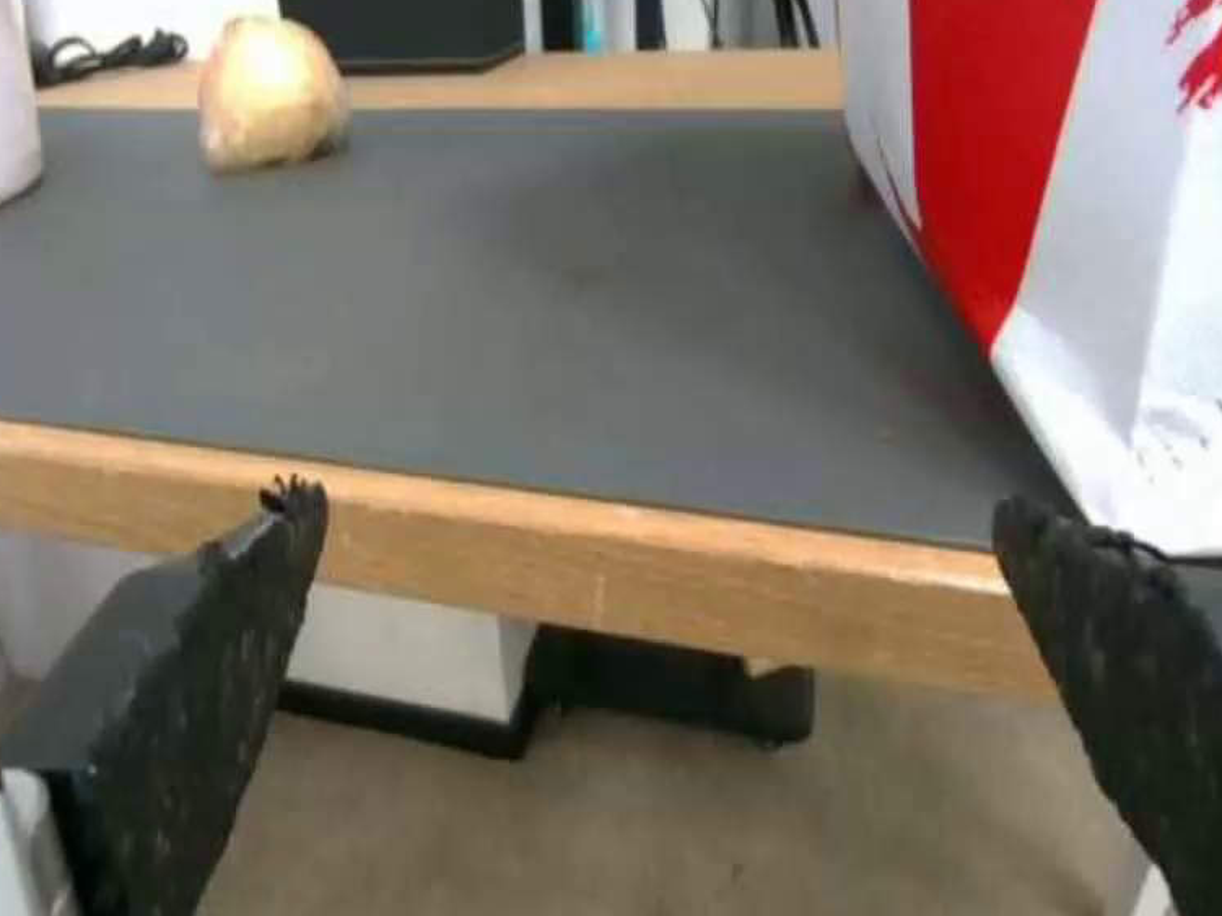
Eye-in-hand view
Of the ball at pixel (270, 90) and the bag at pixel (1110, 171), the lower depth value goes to the bag.
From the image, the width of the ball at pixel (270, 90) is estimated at eighty-three millimetres.
